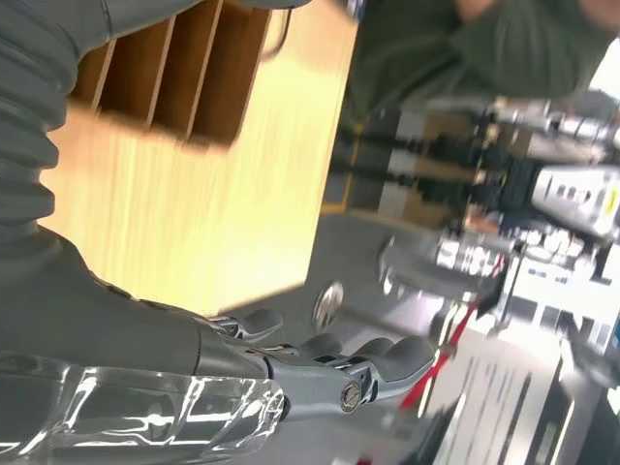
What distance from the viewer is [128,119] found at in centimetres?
26.2

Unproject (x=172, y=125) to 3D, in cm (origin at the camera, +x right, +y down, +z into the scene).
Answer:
(-8.9, -7.0, 27.8)

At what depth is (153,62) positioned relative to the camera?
0.256 meters

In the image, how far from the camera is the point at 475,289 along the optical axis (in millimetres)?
2042

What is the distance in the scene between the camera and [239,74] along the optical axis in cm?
28.4

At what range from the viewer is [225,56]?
0.940 ft

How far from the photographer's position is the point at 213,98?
0.953ft

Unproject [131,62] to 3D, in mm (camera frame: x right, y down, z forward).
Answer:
(-109, -105, 263)

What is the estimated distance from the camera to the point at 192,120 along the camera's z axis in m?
0.274

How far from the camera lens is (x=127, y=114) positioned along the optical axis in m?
0.265

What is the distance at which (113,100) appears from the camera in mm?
270
